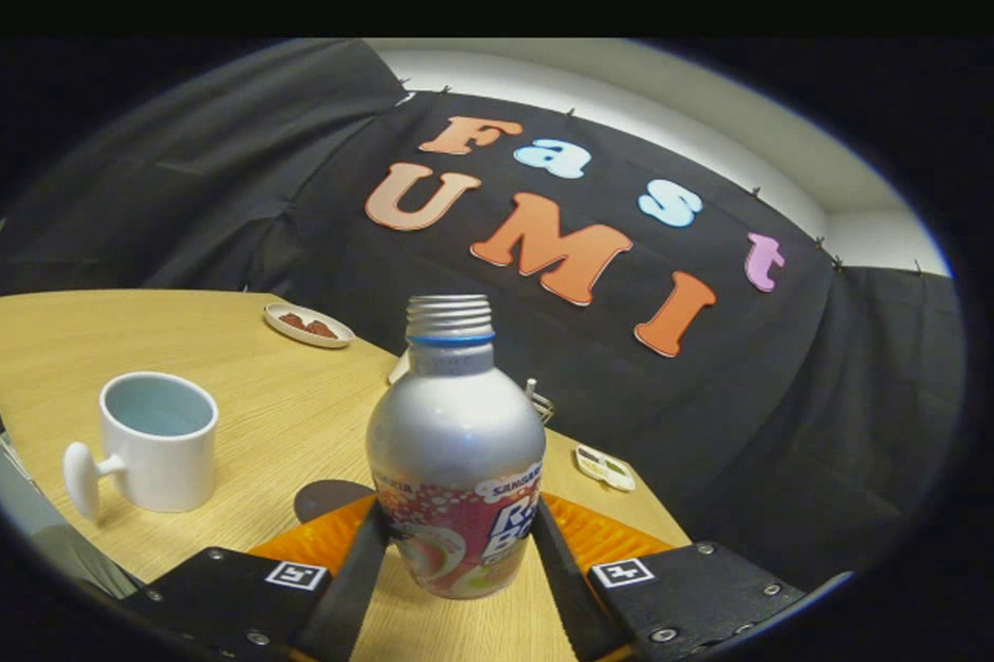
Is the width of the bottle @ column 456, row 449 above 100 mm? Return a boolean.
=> False
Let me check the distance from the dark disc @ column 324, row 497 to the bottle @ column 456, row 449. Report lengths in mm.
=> Close to 239 mm.
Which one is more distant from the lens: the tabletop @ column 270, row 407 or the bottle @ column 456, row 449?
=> I'd go with the tabletop.
